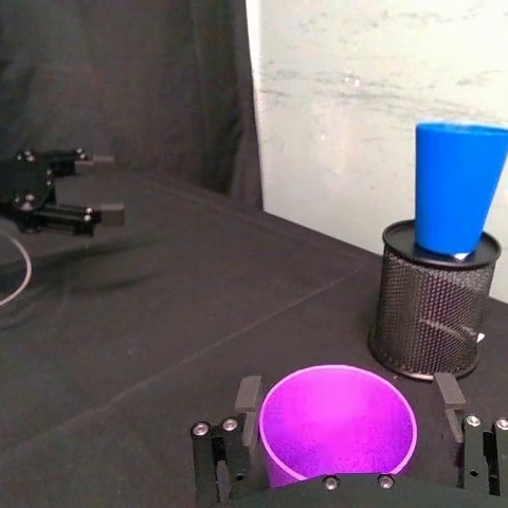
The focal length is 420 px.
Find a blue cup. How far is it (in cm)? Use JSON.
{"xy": [459, 158], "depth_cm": 25.5}
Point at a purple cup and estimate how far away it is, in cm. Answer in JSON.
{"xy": [332, 418], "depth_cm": 20.1}
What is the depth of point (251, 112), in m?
1.033
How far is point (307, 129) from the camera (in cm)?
93.5
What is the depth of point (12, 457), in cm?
23.7
